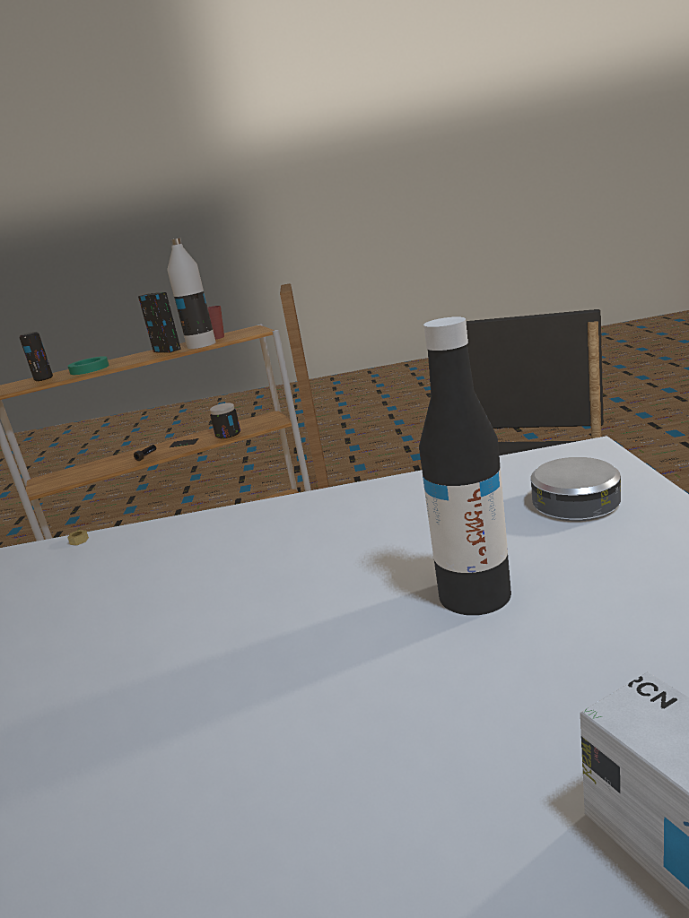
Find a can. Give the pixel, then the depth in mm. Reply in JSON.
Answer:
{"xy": [576, 489], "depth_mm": 630}

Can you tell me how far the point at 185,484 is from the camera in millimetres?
3499

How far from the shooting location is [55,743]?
47.4 centimetres

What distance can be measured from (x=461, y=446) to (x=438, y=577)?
0.408 feet

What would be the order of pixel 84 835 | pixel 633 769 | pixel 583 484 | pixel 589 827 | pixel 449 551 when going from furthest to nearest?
pixel 583 484 > pixel 449 551 > pixel 84 835 > pixel 589 827 > pixel 633 769

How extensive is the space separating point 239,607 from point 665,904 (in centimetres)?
38.8

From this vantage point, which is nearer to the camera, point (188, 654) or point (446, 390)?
point (446, 390)

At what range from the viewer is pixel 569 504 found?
634 millimetres

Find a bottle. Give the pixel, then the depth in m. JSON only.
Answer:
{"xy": [462, 480], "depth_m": 0.488}

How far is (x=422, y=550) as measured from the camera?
0.639 m

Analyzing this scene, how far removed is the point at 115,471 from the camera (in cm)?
197.6

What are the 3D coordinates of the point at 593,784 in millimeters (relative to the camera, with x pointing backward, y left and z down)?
(-338, -127, 166)

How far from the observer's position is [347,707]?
45.9 centimetres

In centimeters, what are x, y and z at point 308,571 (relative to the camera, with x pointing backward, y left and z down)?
(-63.8, 3.5, 10.8)

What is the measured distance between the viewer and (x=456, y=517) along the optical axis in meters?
0.501

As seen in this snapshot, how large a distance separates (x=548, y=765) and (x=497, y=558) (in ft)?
0.542

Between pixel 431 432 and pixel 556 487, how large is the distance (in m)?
0.209

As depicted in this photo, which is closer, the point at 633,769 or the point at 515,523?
the point at 633,769

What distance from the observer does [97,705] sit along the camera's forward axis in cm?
50.6
